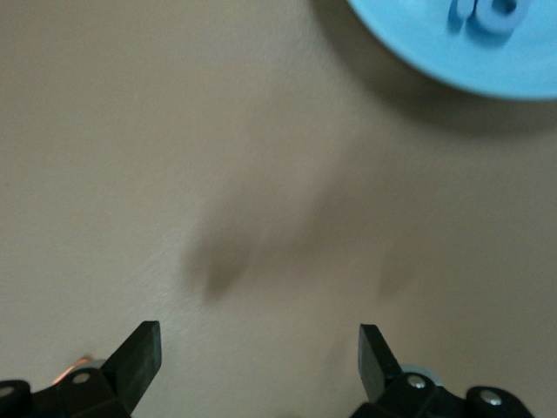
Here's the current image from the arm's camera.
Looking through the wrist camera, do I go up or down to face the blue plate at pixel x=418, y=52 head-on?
up

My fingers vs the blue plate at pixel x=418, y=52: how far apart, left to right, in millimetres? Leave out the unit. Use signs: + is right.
+73

